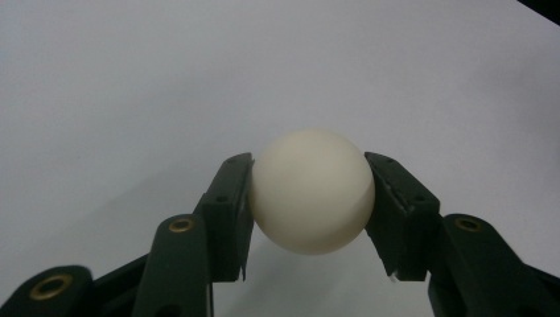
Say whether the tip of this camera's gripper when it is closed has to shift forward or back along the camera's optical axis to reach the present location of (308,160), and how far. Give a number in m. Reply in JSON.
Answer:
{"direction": "back", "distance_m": 0.044}

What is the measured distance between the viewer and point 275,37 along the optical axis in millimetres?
230

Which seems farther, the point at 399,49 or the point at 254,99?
the point at 399,49

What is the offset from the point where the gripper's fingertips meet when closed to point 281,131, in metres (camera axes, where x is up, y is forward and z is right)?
(0.024, 0.073, -0.009)

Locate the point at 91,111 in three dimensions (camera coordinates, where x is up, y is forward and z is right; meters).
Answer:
(0.027, 0.166, -0.109)

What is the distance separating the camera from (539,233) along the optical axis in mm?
187

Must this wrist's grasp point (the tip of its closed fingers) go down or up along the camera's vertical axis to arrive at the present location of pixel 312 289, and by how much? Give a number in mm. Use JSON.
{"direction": "down", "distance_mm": 59}

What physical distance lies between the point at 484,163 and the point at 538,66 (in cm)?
16.8

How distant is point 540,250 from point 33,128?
0.310 metres

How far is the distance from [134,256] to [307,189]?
0.106m

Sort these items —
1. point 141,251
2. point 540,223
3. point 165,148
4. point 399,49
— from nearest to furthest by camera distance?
point 141,251 → point 165,148 → point 540,223 → point 399,49

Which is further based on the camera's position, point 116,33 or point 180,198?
point 116,33

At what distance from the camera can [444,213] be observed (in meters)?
0.179

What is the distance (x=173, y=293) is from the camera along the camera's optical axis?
51 mm

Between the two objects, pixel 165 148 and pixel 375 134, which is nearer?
pixel 165 148

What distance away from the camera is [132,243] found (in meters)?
0.136

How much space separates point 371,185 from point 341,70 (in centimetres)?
17.2

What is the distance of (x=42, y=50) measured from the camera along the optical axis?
0.592 feet

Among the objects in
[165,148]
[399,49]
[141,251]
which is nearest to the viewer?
[141,251]

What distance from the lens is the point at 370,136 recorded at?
0.649 ft

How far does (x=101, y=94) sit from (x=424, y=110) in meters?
0.228

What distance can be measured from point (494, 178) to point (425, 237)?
185mm

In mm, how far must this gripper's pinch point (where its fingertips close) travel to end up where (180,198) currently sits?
75

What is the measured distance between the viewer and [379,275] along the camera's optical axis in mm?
152

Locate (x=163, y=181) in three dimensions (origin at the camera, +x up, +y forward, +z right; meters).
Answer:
(-0.013, 0.154, -0.062)

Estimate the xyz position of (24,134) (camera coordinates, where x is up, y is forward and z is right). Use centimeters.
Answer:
(1.3, 15.1, -13.6)

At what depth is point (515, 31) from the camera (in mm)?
313
